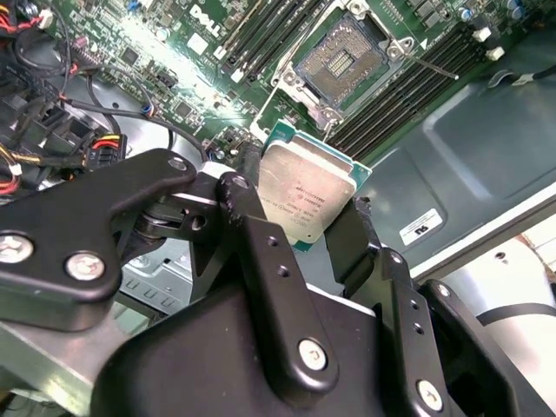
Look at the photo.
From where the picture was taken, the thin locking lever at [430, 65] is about 10.7 in away.
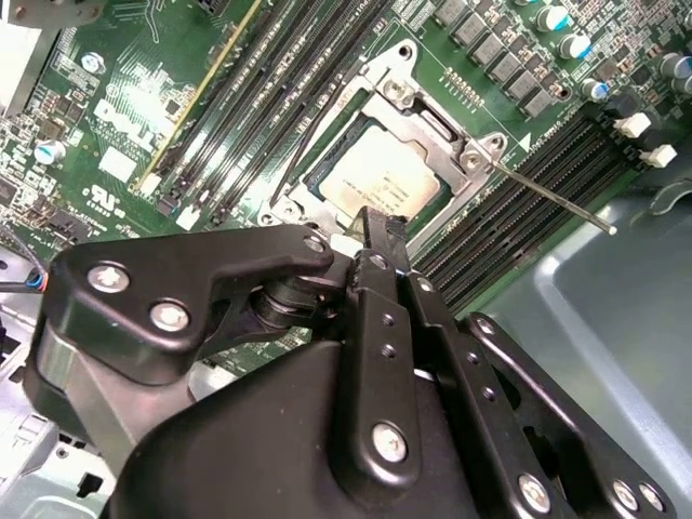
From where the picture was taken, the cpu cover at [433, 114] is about 7.0 in away.
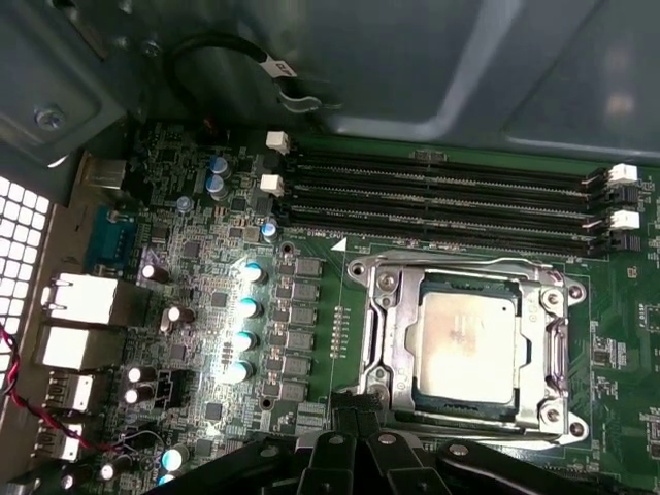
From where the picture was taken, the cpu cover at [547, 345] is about 6.5 in away.
